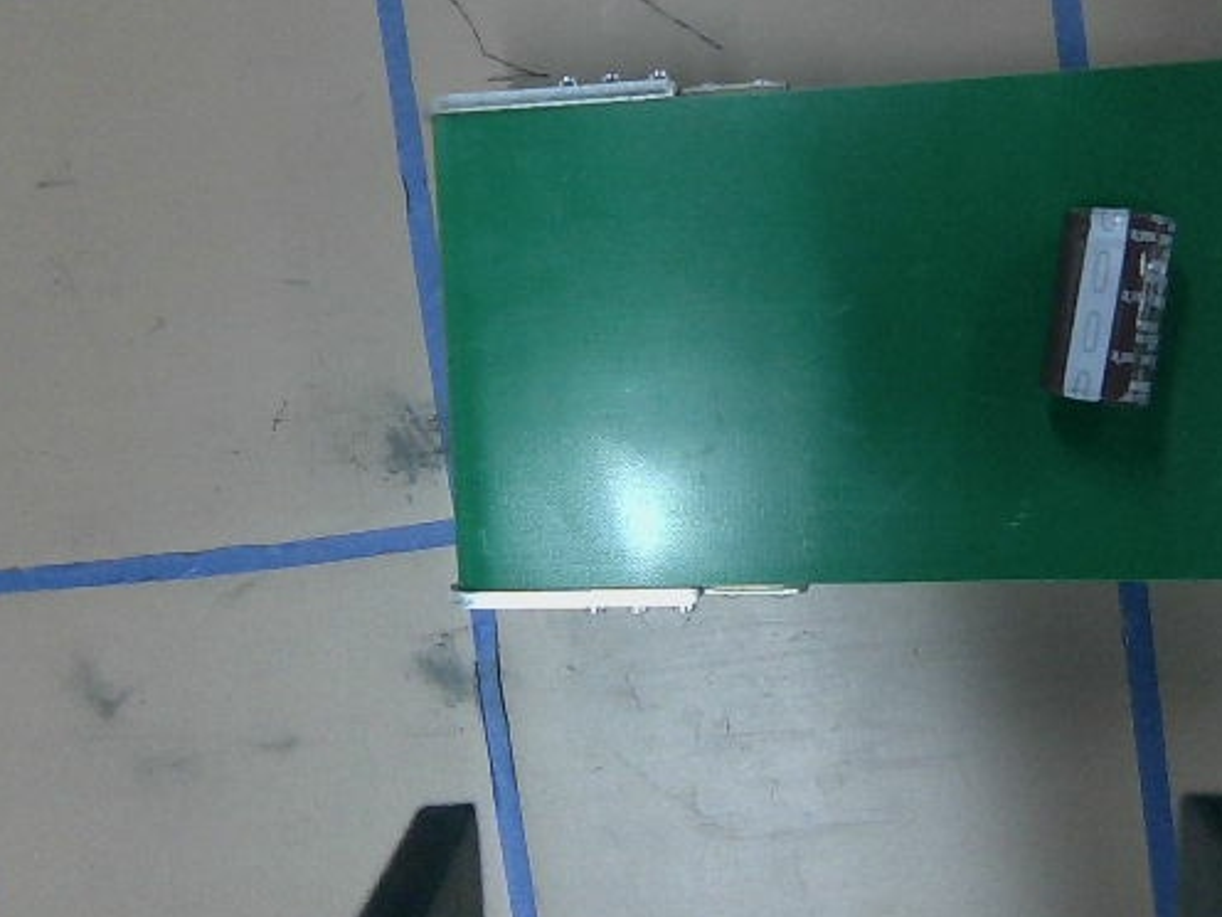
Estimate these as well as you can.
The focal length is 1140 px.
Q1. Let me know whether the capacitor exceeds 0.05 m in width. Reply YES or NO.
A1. NO

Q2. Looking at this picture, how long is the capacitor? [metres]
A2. approximately 0.053 m

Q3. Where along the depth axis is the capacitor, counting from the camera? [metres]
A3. approximately 0.313 m

